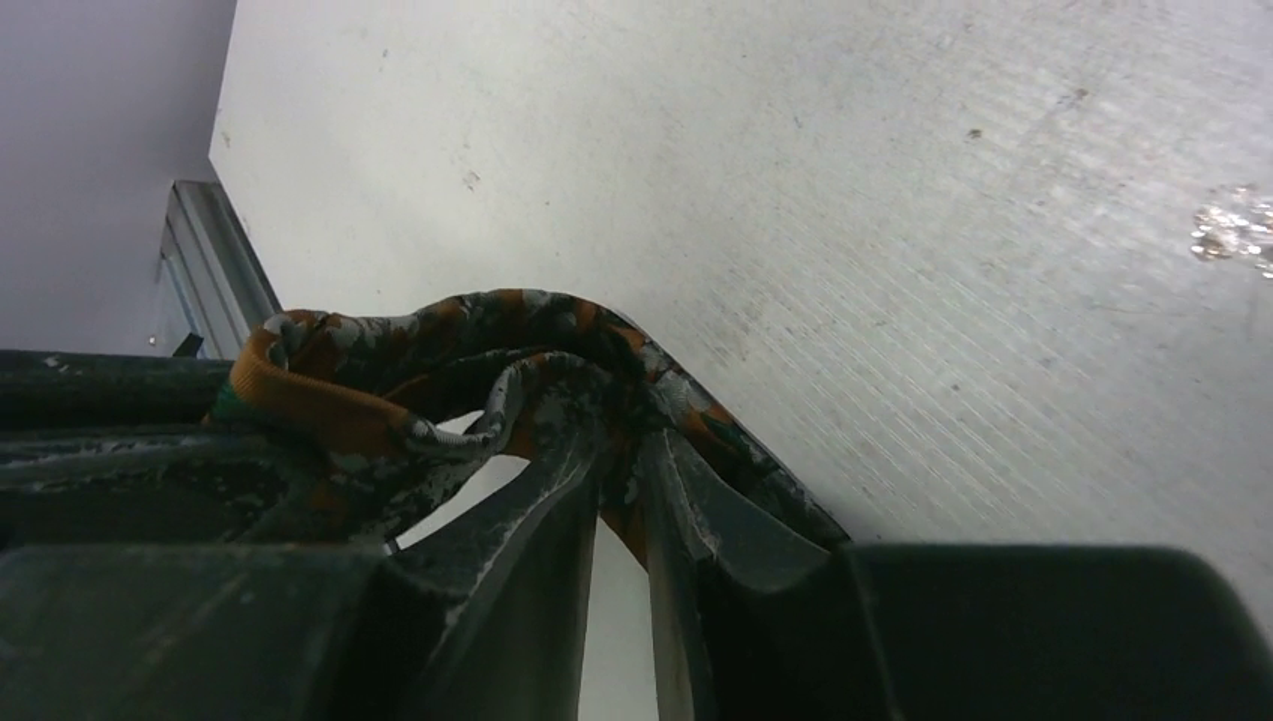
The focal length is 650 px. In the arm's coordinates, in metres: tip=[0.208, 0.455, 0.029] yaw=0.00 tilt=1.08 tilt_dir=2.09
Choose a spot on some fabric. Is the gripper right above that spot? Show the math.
Fabric: pixel (502, 367)
Going straight down, the gripper lands at: (618, 439)
Error right in the image: about -0.013 m
Error up in the image: about 0.017 m
Image right, in the arm's axes = (cos(yaw), sin(yaw)) = (cos(0.00), sin(0.00)) = (1.000, 0.000)
Image up, in the arm's axes = (-sin(yaw), cos(yaw)) = (0.000, 1.000)
Move = error right * image right + error up * image up = -0.013 * (1.000, 0.000) + 0.017 * (0.000, 1.000) = (-0.013, 0.017) m
New position = tip + move = (0.208, 0.455) + (-0.013, 0.017) = (0.195, 0.472) m
Distance to move = sqrt((-0.013)^2 + 0.017^2) = 0.021 m
Lined up (within 0.02 m)? 0.021 >= 0.02, so no
